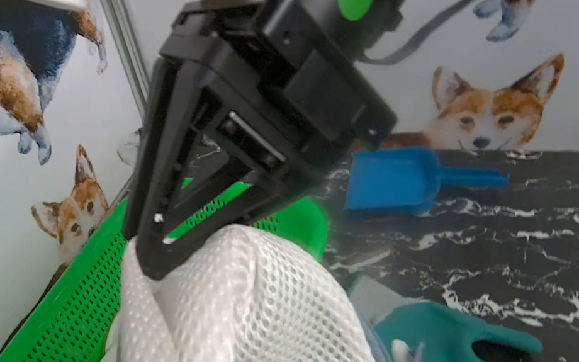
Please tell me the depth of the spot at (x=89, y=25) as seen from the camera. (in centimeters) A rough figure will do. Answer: roughly 64 cm
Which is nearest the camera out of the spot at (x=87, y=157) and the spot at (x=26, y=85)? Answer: the spot at (x=26, y=85)
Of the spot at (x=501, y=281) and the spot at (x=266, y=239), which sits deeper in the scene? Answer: the spot at (x=501, y=281)
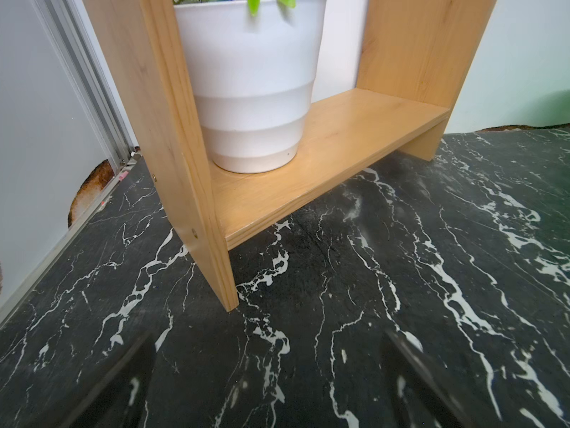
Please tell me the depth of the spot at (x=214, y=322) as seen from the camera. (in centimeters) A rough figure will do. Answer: roughly 20 cm
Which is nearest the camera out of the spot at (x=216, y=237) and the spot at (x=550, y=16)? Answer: the spot at (x=216, y=237)
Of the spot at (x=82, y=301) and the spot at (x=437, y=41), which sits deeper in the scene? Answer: the spot at (x=437, y=41)
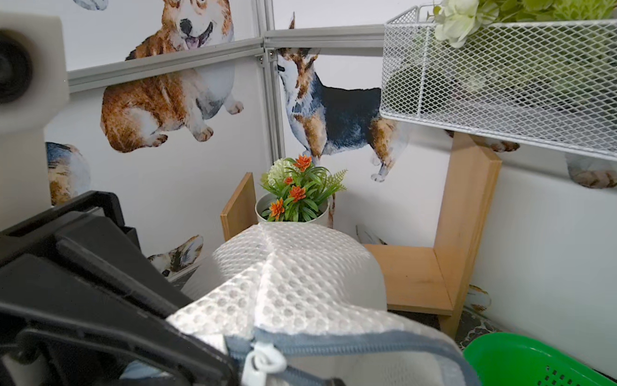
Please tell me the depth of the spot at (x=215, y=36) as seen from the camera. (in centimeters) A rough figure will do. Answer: roughly 67 cm
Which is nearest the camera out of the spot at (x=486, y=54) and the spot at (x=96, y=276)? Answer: the spot at (x=96, y=276)
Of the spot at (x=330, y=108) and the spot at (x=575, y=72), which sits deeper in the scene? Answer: the spot at (x=330, y=108)
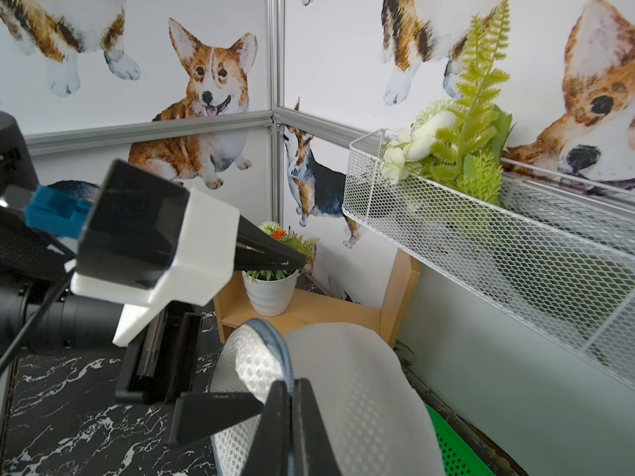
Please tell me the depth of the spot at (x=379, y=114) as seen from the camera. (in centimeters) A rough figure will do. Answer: roughly 52 cm
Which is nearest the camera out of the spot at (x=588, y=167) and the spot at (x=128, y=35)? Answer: the spot at (x=588, y=167)
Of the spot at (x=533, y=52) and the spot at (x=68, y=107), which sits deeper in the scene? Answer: the spot at (x=68, y=107)
